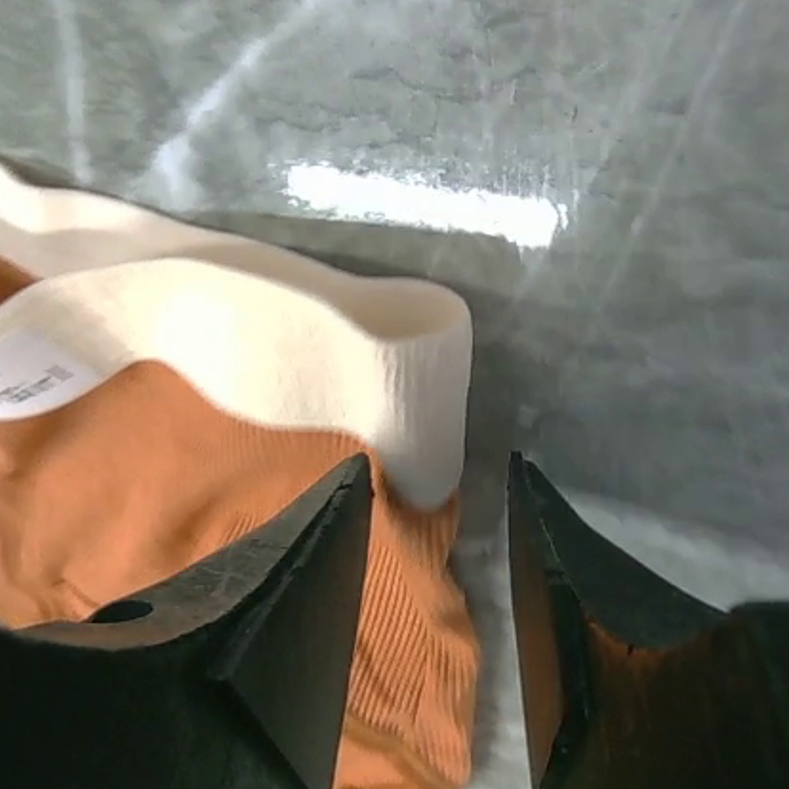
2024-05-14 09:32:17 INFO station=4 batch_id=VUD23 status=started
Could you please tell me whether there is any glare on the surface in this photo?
Yes, a bright white streak of glare reflects off the surface near the top.
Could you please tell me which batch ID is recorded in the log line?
The batch ID recorded in the log line is VUD23.
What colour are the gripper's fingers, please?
Black or very dark grey.
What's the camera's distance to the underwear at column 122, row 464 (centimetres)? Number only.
21.6
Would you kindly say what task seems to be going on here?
The gripper appears to be positioned to grasp the edge of a piece of fabric clothing.
